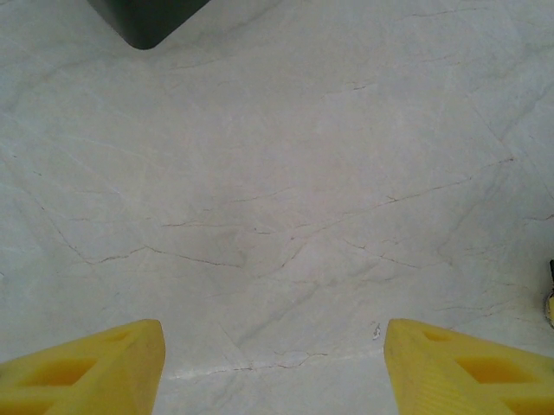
I'm trying to figure out if the point at (468,339) or the point at (517,163) is closer to the camera. Which? Reply in plain English. Answer: Looking at the point at (468,339) and the point at (517,163), what sits nearer the lens is the point at (468,339).
Depth estimate for the pale veined table at (285,173), please. In inches, please. Reply in plain English. Answer: The pale veined table at (285,173) sits 8.7 in from the camera.
Please report the distance between the lens and the point at (347,361). In inches, please. Reply in plain English. Answer: The camera is separated from the point at (347,361) by 9.1 in.
Taking the point at (22,130) as the reference, how far behind it is the point at (525,320) in depth, in inches? Reply in plain English. Answer: The distance from the camera to the point at (525,320) exceeds that to the point at (22,130) by 2.0 in.
